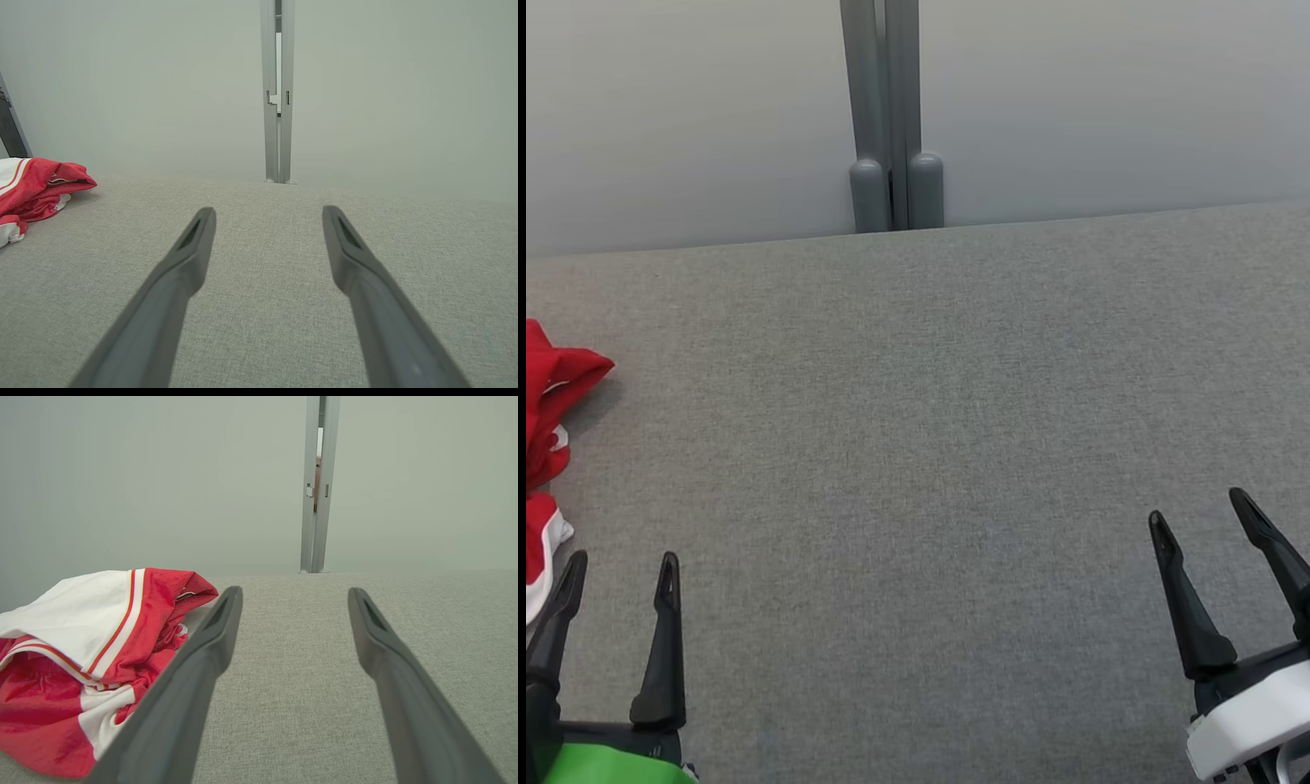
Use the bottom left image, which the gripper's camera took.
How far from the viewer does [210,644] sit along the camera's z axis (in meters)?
0.079

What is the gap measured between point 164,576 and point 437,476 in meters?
0.801

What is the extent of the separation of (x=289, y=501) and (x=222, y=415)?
266 millimetres

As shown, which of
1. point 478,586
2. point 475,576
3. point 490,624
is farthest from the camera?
point 475,576

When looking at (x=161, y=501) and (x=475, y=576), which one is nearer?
(x=475, y=576)

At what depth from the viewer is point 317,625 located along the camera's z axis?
13.56 inches

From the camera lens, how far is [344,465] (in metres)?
0.687

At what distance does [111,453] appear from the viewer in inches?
26.11

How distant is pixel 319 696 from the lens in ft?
0.831

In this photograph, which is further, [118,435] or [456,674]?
[118,435]

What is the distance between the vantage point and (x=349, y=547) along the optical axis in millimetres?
799

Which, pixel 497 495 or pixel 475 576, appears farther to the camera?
pixel 497 495

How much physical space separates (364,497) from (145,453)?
0.592 meters

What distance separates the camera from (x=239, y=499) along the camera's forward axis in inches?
28.44

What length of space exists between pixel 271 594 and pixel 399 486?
57.1 cm

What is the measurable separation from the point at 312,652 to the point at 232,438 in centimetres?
58.8

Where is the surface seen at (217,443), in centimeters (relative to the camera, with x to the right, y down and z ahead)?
(-10.4, -36.8, 65.7)

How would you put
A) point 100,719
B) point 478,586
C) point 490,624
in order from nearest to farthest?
point 100,719 → point 490,624 → point 478,586

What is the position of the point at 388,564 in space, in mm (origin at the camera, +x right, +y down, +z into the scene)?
(427, -85, 828)

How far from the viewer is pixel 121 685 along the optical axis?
0.790 feet

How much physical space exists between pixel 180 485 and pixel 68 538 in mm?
349

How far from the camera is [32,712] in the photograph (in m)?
0.214

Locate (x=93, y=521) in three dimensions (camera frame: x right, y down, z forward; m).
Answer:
(-0.444, -0.186, 0.741)
